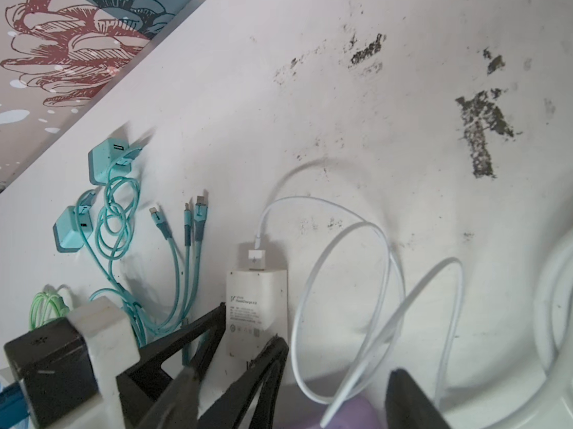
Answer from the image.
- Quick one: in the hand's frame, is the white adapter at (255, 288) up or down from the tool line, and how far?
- 3.3 inches down
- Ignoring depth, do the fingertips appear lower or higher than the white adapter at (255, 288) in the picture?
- Lower
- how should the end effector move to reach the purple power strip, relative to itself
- 1.4 inches to the right, 4.5 inches down and 2.2 inches forward
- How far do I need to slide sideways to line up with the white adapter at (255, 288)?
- 1.0 inches to the left
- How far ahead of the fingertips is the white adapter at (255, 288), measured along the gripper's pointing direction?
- Around 5.1 inches
